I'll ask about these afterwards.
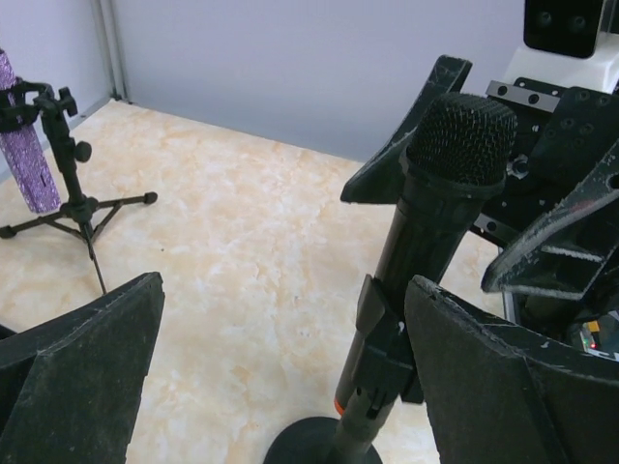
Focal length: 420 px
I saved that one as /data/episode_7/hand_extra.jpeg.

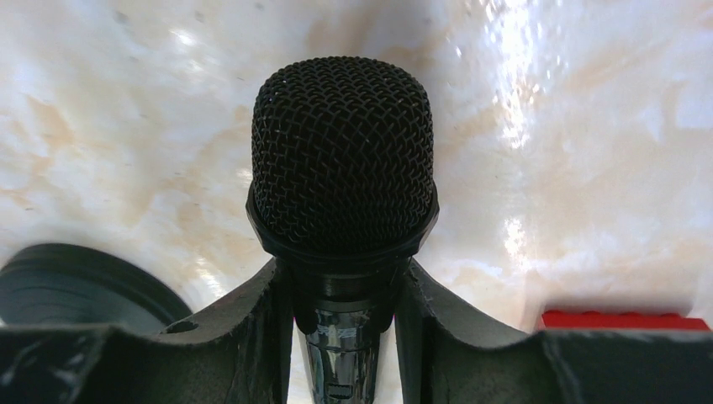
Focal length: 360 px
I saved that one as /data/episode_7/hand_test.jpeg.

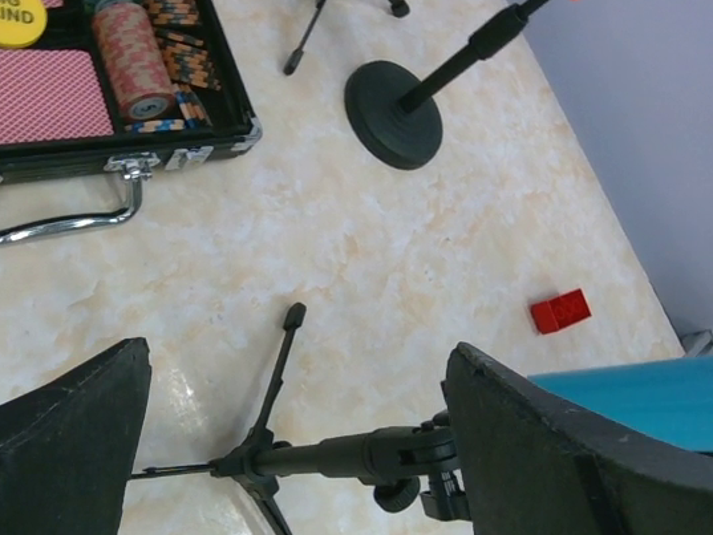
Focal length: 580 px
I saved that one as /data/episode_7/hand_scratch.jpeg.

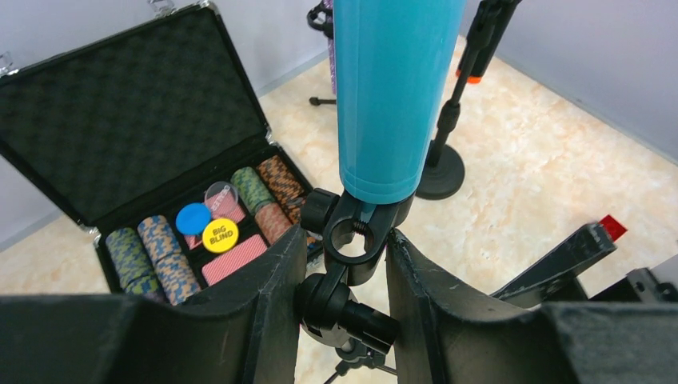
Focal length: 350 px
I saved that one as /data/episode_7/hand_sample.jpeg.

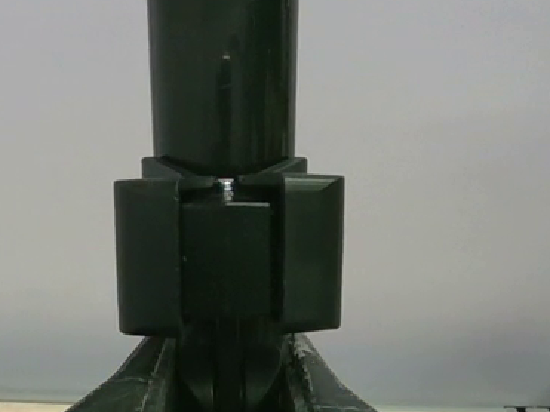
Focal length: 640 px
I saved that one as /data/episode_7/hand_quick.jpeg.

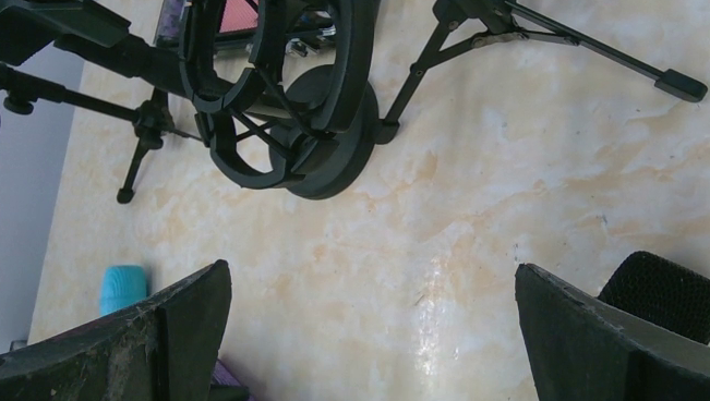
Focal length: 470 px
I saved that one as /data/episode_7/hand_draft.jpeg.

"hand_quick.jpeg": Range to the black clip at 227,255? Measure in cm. 11
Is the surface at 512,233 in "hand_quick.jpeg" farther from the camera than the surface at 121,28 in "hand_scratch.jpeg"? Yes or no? Yes.
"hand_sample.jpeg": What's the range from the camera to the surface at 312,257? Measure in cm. 46
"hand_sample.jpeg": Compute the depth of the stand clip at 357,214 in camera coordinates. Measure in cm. 13
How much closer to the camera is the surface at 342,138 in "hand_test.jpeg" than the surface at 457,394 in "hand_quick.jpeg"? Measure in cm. 58
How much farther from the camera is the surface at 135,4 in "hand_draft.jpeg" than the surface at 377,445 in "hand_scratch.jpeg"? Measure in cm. 45
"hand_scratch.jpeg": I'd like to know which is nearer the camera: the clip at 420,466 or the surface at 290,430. clip at 420,466
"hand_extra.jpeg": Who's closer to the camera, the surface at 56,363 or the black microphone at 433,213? surface at 56,363
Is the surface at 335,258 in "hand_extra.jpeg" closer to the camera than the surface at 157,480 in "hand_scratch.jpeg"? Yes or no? No.
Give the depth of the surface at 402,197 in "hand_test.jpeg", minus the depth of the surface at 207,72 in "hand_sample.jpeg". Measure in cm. -40
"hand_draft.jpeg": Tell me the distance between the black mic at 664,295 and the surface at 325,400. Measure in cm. 24
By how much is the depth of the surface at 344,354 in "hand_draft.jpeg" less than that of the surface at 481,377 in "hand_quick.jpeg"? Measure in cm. 30
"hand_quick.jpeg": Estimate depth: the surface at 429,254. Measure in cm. 59
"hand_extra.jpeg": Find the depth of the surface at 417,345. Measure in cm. 14
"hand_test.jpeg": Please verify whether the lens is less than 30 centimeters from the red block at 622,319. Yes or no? Yes.
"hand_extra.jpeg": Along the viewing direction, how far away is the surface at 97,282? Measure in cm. 47
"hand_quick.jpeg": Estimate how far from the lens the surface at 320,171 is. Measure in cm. 56
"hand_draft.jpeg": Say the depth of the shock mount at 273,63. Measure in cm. 14
